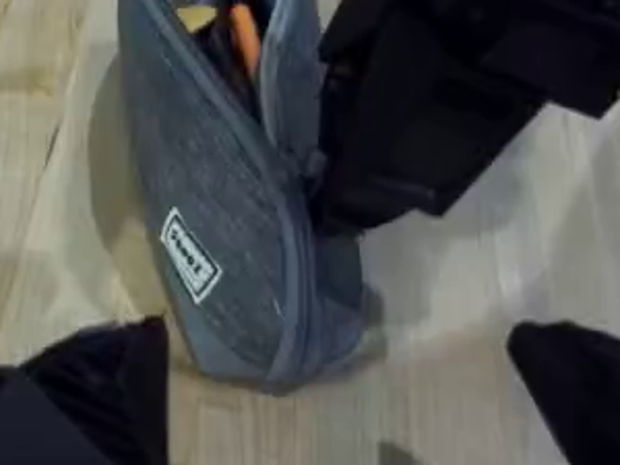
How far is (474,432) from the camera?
333 millimetres

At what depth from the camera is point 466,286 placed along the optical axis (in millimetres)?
376

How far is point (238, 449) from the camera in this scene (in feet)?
1.011

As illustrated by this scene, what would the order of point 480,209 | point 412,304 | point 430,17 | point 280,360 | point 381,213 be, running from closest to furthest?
point 430,17
point 381,213
point 280,360
point 412,304
point 480,209

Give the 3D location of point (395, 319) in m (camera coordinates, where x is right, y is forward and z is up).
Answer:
(0.038, 0.358, -0.040)

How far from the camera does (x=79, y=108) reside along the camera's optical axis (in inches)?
15.57

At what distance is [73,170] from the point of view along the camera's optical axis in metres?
0.372

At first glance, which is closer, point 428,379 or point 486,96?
point 486,96

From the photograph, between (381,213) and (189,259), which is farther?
(189,259)

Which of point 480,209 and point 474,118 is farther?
point 480,209

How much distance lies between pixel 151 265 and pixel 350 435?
11.9cm

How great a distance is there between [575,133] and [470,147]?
0.743 ft

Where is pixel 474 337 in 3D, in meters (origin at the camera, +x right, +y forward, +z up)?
(0.073, 0.360, -0.049)

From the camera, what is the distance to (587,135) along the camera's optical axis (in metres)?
0.447

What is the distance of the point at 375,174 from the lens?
25.0cm

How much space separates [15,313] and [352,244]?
0.498 feet

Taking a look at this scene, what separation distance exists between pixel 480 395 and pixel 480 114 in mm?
157

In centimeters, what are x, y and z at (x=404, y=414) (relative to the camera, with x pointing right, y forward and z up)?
(4.0, 33.2, -7.8)

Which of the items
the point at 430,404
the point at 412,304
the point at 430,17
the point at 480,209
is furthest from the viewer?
the point at 480,209

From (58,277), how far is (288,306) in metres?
0.121

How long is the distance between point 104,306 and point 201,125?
0.098 metres

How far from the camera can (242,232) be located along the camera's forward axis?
0.290 m

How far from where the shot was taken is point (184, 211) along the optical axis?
12.26 inches
